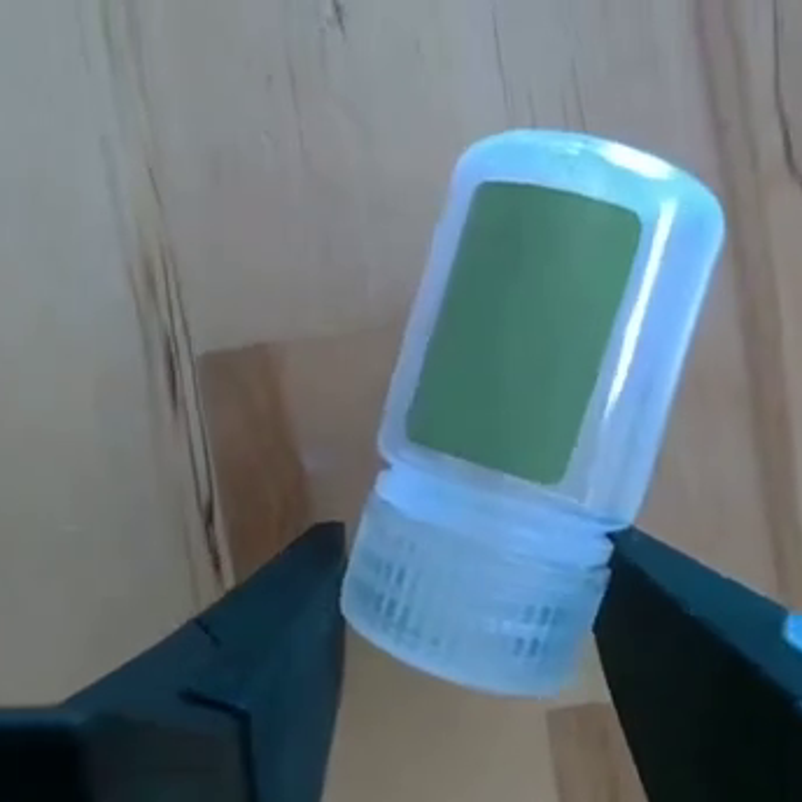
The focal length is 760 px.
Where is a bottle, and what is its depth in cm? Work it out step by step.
Position in the image: (581, 224)
Edge pixels: (446, 677), (606, 141)
Apparent span = √((606 − 446)² + (677 − 141)²) = 559 px
Real span ≈ 6.3 cm
Distance = focal length × real span ÷ apparent span = 760 × 6.3 ÷ 559 = 8.6 cm
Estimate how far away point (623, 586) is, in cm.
9.0
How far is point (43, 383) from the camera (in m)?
0.110
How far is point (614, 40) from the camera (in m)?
0.108
